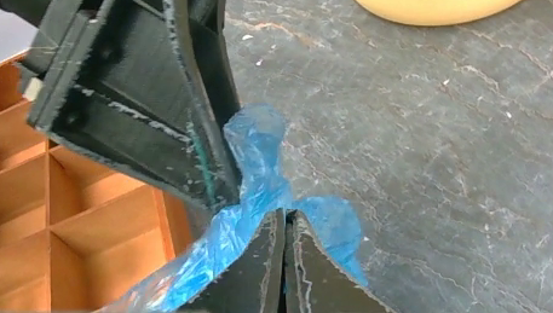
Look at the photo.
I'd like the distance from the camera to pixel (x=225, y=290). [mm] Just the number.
88
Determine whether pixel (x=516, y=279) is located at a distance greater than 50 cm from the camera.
No.
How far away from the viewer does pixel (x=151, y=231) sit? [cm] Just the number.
40.4
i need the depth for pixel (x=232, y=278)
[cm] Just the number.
9.4
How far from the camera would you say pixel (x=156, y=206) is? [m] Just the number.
0.394
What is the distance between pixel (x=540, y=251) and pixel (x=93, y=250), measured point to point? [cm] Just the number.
31.2
